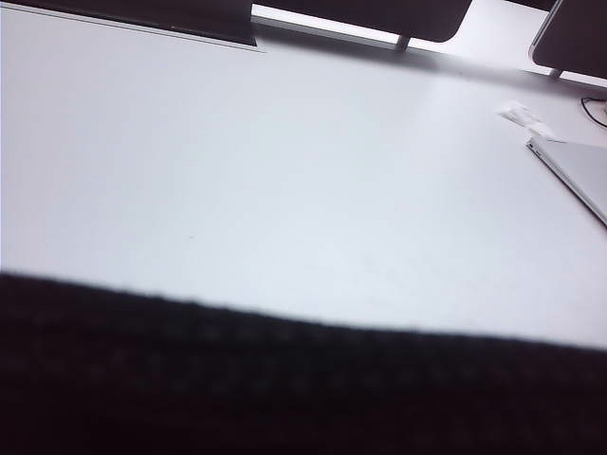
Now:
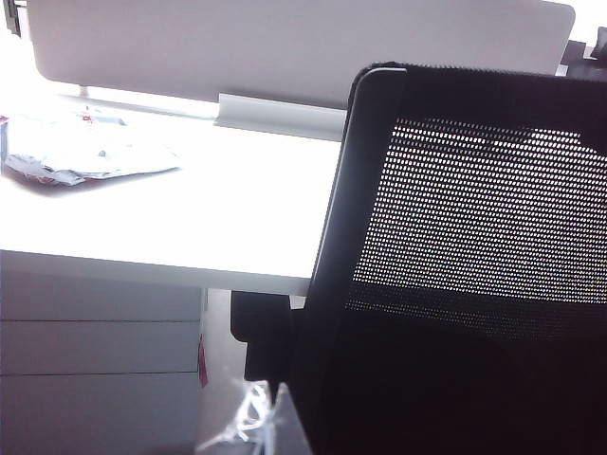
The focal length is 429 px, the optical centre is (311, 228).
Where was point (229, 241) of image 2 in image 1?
out of view
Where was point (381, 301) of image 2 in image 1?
out of view
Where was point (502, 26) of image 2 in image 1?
out of view
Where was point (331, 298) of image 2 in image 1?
out of view
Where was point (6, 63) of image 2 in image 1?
out of view
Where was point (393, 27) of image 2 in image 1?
out of view
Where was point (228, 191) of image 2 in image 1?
out of view
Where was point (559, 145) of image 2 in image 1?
out of view
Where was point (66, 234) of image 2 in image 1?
out of view
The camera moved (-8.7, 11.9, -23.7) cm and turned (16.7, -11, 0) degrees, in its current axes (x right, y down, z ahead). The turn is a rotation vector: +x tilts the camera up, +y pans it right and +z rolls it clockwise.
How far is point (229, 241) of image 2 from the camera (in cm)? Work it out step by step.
In image 1: out of view, so can't triangulate
Estimated depth: about 52.1 cm
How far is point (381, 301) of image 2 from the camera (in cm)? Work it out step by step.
In image 1: out of view, so can't triangulate
Estimated depth: about 43.4 cm
